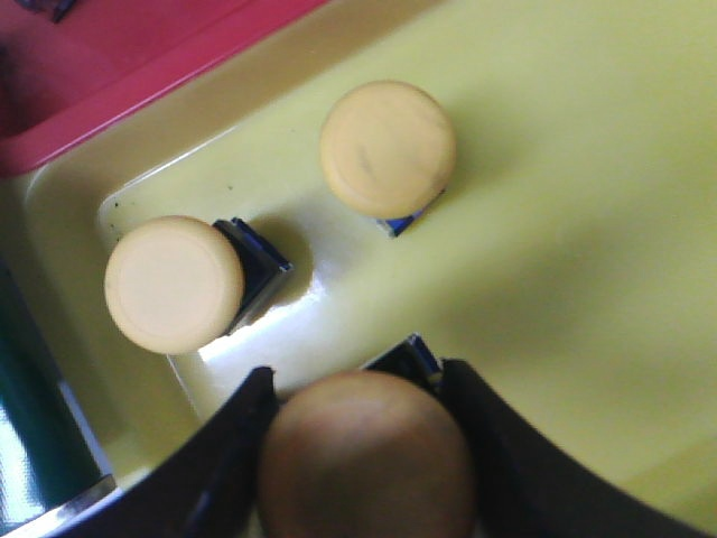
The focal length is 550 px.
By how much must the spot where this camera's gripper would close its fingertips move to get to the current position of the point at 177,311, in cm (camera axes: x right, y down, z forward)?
(-5.3, -1.6, 4.0)

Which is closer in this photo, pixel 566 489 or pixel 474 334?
pixel 566 489

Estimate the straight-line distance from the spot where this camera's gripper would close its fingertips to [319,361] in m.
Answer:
0.12

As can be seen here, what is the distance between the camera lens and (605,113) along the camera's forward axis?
22.6 centimetres

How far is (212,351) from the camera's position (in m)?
0.23

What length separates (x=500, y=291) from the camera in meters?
0.23

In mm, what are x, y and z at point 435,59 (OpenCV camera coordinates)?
(34, -82, 231)

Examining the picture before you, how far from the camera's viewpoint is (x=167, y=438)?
0.714 ft

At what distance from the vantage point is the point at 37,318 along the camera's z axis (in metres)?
0.20

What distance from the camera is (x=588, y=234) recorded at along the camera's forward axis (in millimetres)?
225

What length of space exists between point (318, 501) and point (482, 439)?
26 mm

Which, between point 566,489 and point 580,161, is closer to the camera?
point 566,489

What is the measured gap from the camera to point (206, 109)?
22.0 centimetres

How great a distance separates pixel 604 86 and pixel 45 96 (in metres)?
0.23

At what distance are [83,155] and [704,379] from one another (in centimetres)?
25.7

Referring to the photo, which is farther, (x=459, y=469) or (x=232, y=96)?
(x=232, y=96)

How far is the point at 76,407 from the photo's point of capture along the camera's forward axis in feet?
0.64

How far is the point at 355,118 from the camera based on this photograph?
15.6 centimetres

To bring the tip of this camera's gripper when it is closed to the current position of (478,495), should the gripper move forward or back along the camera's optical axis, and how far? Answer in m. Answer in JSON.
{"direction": "back", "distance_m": 0.031}

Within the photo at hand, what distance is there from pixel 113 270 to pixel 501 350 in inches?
5.91

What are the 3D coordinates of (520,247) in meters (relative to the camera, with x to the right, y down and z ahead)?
(0.068, -0.004, 0.227)

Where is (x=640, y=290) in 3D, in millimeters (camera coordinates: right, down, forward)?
(115, 14, 223)

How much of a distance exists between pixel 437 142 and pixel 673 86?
0.13 meters

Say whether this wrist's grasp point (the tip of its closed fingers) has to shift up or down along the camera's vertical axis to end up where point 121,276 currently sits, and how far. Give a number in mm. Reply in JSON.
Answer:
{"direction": "up", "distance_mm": 26}
